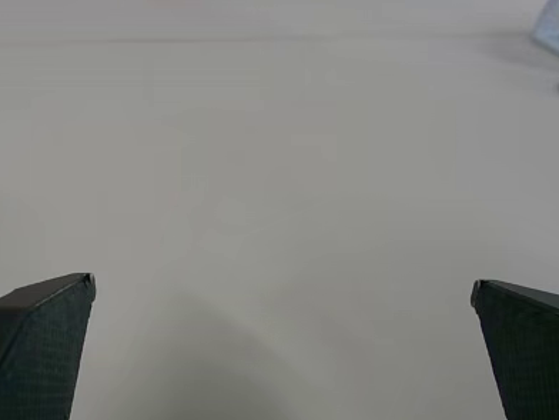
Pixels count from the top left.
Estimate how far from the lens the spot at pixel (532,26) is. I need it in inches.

Close to 15.4 inches.

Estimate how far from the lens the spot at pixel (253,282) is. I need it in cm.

Maybe 14.7 centimetres.

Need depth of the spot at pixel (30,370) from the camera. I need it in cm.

Depth: 6.9 centimetres.

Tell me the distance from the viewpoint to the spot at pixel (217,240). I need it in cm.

It's roughly 15.9 centimetres from the lens.

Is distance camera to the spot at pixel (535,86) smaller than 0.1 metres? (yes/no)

No.

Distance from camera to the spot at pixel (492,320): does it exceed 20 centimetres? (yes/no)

No.

